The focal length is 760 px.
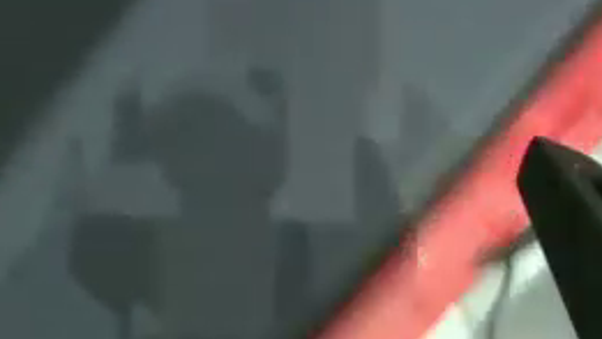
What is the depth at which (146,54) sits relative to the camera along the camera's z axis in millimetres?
304

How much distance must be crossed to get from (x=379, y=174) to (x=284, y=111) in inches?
1.65

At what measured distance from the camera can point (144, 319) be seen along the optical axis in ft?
0.945

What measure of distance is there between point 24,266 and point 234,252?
9.1cm

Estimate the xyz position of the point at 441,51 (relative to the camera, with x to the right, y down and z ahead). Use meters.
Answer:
(0.048, -0.041, 0.282)

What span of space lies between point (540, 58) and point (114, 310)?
181 mm

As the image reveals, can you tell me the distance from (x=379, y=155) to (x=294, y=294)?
0.059 metres

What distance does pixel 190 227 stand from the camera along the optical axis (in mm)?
290

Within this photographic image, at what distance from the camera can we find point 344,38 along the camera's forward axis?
288mm

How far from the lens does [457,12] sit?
0.282 meters

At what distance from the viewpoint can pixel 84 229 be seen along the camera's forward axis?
11.77 inches

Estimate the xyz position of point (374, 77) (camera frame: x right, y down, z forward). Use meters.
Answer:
(0.025, -0.033, 0.284)

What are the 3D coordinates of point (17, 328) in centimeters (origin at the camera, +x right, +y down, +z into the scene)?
(-11.7, 6.6, 29.9)

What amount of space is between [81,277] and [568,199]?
0.217m

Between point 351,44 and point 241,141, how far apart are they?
2.13 inches

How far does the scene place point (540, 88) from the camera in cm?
28.5

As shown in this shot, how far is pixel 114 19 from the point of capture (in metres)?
0.310

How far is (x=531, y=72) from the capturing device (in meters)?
0.282
